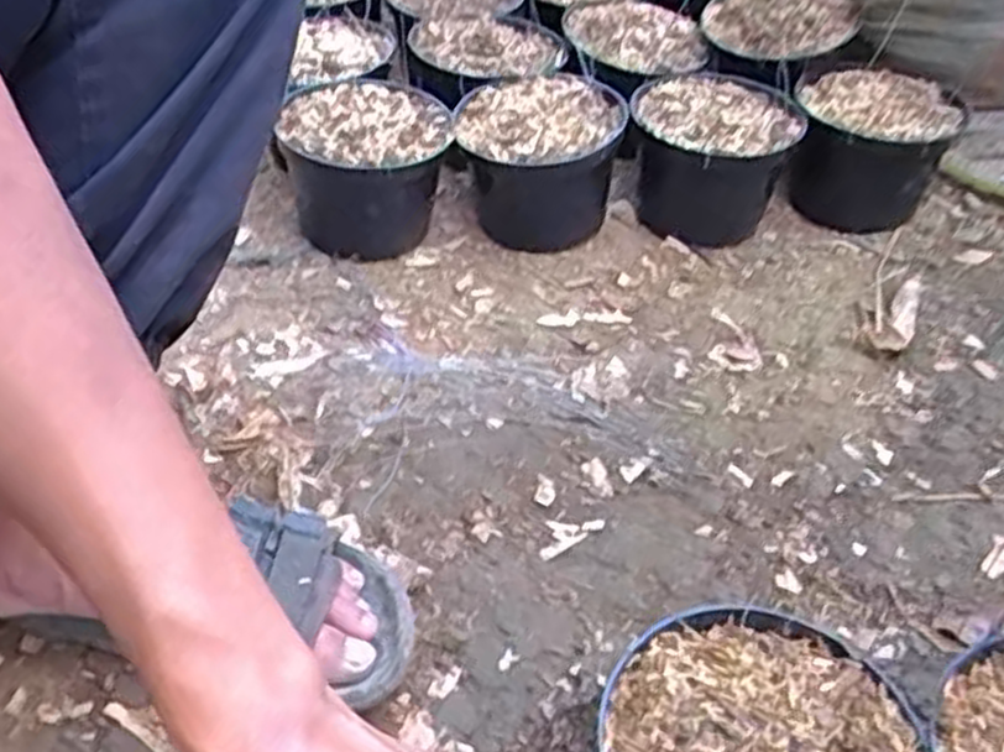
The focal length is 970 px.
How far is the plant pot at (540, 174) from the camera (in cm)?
85.5
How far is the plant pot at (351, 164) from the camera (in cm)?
83.8
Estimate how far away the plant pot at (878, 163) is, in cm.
87.2
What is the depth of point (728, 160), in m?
0.80
